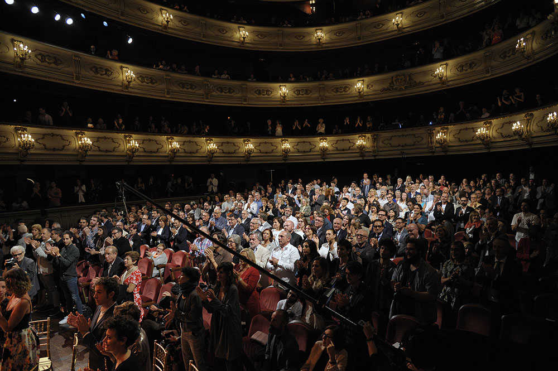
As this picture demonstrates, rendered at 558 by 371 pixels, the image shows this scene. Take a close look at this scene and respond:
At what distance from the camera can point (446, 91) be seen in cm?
1355

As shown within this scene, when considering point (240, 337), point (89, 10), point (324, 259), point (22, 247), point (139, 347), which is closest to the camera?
point (139, 347)

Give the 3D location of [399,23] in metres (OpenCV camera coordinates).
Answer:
(5.77, -7.76, 14.73)

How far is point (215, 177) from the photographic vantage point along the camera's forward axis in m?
16.2

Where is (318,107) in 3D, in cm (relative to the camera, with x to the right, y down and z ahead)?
(215, -422, 1662)

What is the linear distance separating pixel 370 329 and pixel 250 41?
55.2ft

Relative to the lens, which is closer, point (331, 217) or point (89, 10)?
point (331, 217)

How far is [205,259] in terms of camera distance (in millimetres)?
5699

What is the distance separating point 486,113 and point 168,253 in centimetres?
1264

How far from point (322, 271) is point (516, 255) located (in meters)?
3.53

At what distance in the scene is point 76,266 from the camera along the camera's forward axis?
5.38 meters

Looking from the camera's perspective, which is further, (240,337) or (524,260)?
(524,260)

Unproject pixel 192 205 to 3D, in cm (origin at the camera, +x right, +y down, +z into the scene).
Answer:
(-313, 73, 1120)

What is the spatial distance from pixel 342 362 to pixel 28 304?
2.97 meters

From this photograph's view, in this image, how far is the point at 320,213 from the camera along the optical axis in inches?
263

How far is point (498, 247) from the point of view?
12.0 ft

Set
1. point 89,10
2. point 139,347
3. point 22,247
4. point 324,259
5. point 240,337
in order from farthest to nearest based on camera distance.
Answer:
point 89,10, point 22,247, point 324,259, point 240,337, point 139,347

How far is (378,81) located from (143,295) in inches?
568

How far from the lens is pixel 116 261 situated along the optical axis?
448cm

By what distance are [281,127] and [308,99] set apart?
2.10m

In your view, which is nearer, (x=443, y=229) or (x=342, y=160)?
(x=443, y=229)

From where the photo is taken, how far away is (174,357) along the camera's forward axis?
126 inches

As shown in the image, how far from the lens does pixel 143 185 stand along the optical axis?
45.8 ft
